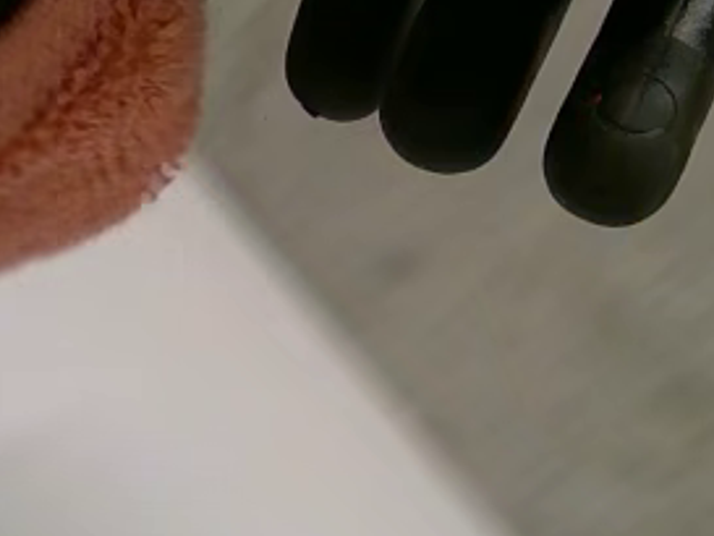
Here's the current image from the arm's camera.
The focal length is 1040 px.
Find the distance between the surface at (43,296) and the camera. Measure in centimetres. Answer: Maybe 47.3 centimetres.
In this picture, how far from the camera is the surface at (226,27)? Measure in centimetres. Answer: About 73.9 centimetres.
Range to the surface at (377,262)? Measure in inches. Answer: Its depth is about 28.8 inches.
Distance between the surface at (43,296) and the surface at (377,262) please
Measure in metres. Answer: Looks like 0.304 metres.
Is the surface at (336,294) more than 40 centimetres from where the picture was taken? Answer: yes
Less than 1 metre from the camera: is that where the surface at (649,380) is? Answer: yes
